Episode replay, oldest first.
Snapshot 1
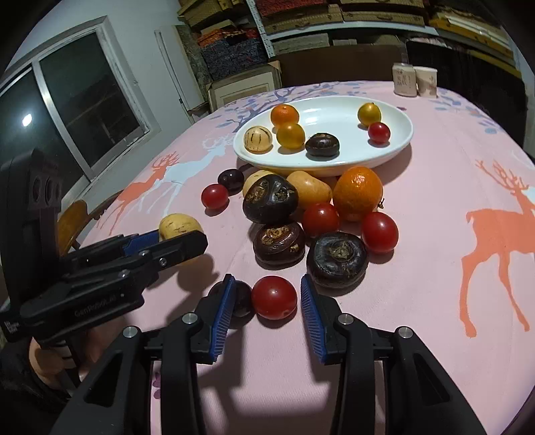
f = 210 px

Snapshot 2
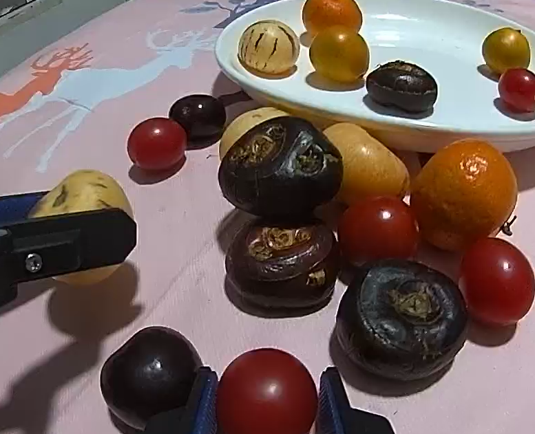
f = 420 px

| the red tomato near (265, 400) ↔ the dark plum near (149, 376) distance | 3.5 cm |
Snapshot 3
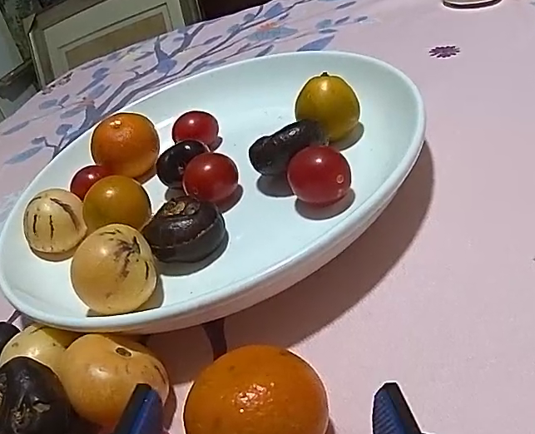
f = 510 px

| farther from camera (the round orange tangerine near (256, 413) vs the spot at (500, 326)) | the spot at (500, 326) |
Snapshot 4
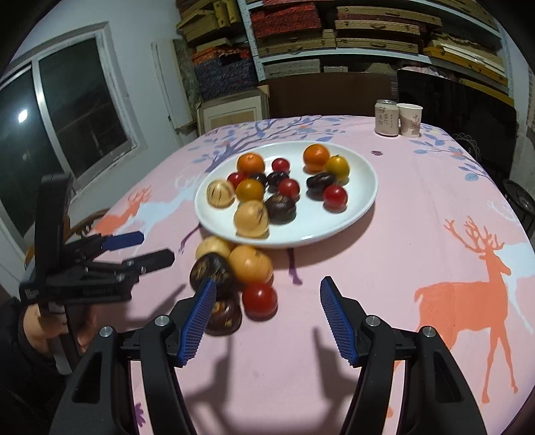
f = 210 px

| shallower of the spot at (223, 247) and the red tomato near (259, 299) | the red tomato near (259, 299) |
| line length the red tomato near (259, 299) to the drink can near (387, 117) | 50.1 cm |
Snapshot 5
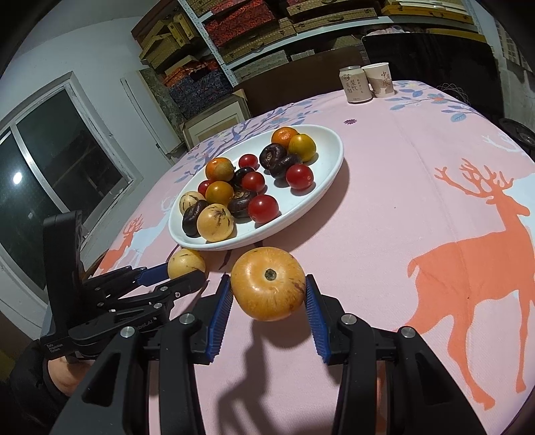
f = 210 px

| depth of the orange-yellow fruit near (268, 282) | 10.5 cm |
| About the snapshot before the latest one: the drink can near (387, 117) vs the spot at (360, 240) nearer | the spot at (360, 240) |
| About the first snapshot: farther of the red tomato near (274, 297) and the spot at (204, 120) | the spot at (204, 120) |
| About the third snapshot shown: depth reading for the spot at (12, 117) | 67.1 cm |
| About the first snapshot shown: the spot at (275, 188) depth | 15.7 cm |
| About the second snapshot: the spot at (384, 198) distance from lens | 15.5 cm |
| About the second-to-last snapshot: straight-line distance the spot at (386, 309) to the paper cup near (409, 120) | 47.9 cm |
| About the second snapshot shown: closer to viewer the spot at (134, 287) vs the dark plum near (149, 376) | the dark plum near (149, 376) |
